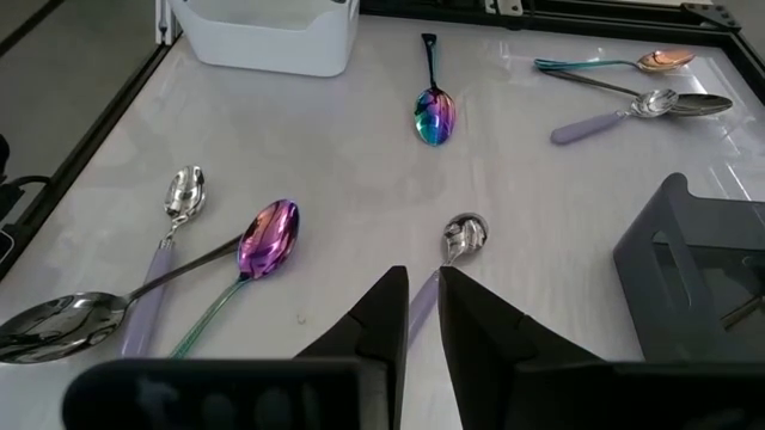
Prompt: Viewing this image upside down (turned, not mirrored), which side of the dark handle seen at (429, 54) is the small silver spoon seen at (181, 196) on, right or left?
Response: right

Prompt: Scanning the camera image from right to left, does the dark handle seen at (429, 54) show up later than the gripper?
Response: no

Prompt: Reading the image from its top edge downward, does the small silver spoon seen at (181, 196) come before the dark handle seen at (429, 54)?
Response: no

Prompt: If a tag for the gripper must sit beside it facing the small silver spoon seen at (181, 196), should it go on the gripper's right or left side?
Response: left

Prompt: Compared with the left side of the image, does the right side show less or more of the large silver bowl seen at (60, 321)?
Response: less

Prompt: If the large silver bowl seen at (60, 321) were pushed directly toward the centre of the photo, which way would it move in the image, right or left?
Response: right

